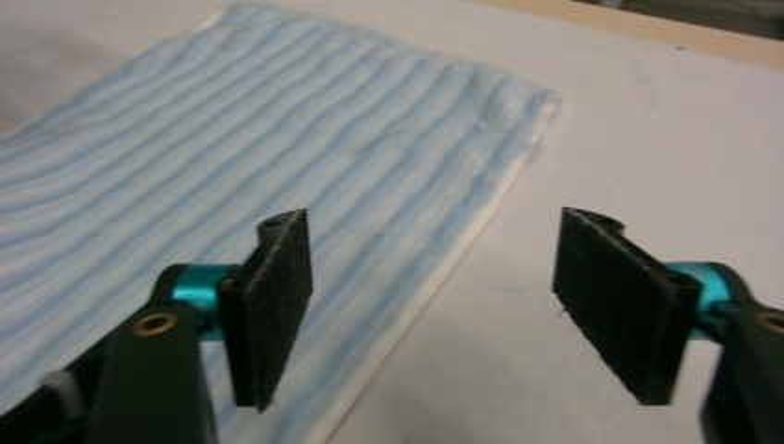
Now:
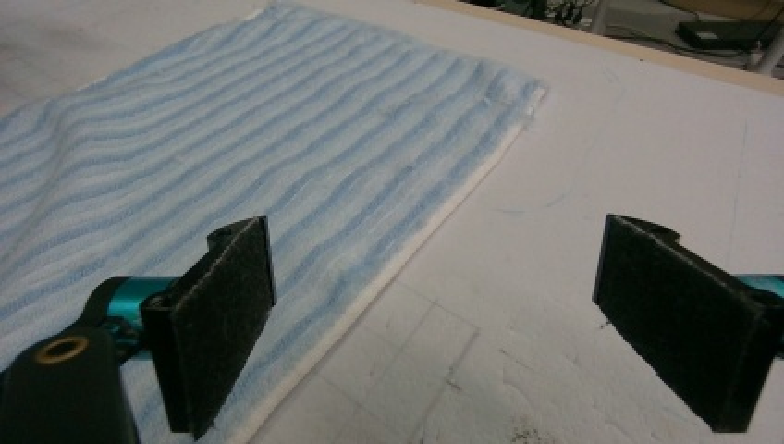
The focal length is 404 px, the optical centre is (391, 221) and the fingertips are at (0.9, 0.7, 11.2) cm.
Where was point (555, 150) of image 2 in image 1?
[568, 194]
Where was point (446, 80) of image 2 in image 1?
[433, 97]
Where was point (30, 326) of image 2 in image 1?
out of view
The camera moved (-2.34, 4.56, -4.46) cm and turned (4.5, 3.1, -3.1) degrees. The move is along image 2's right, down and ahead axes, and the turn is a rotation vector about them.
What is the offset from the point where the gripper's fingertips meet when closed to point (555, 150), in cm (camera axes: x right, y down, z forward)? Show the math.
In image 1: (568, 194)
Lens distortion: small
With the camera's turn undone = (568, 194) rotated by (-4.5, -3.1, 3.1) degrees = (543, 235)
Parallax in y = 235 − 150 = 85 px
Pixels from centre = 235 − 221 = 14 px
Depth = (focal length × move down − pixels from centre × move ahead) ÷ parallax = (404 × 4.56 − 14 × (-4.46)) ÷ 85 = (1842.24 − (-62.44)) ÷ 85 = 1904.68 ÷ 85 = 22.4 cm
Right of the camera = (x − centre x) × depth ÷ focal length = (555 − 391) × 22.4 ÷ 404 = 9.1 cm
Down from the camera = (y − centre y) × depth ÷ focal length = (150 − 221) × 22.4 ÷ 404 = -3.9 cm
Offset = (right, down, depth) − fingertips = (9.1, -3.9, 22.4) − (0.9, 0.7, 11.2) = (8.2, -4.6, 11.2) cm
Would closing now pinch that exact spot? no
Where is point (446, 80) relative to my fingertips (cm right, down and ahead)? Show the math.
In image 1: (433, 97)
Lens distortion: small
With the camera's turn undone = (433, 97) rotated by (-4.5, -3.1, 3.1) degrees = (416, 133)
Parallax in y = 133 − 80 = 53 px
Pixels from centre = 133 − 221 = -88 px
Depth = (focal length × move down − pixels from centre × move ahead) ÷ parallax = (404 × 4.56 − (-88) × (-4.46)) ÷ 53 = (1842.24 − 392.48) ÷ 53 = 1449.76 ÷ 53 = 27.4 cm
Right of the camera = (x − centre x) × depth ÷ focal length = (446 − 391) × 27.4 ÷ 404 = 3.7 cm
Down from the camera = (y − centre y) × depth ÷ focal length = (80 − 221) × 27.4 ÷ 404 = -9.6 cm
Offset = (right, down, depth) − fingertips = (3.7, -9.6, 27.4) − (0.9, 0.7, 11.2) = (2.8, -10.3, 16.2) cm
Would closing now pinch that exact spot? no
